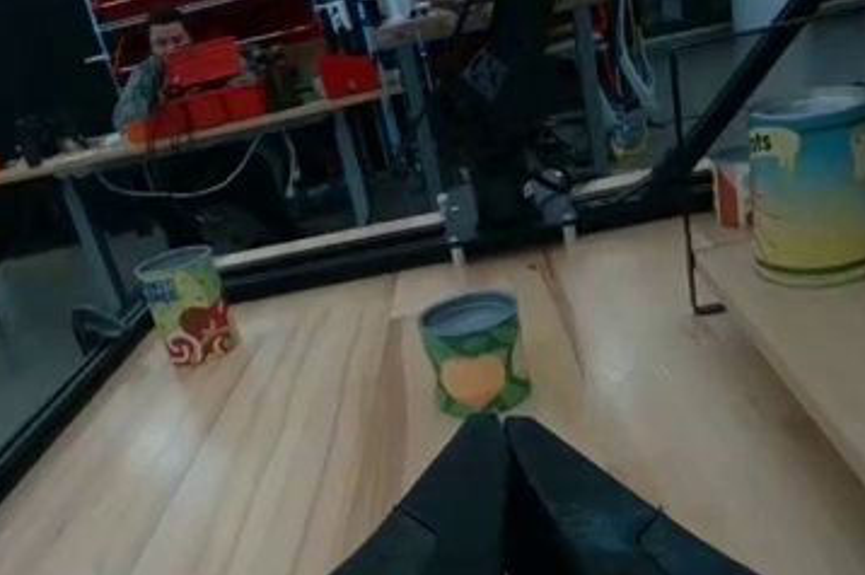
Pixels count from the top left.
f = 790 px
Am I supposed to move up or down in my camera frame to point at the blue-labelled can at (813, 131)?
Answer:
Up
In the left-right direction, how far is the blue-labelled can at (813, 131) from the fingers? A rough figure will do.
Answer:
Right 185 mm
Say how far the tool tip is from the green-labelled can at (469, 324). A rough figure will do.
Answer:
365 mm
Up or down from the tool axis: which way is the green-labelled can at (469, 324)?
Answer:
Down
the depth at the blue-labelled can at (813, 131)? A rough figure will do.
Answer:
416 mm
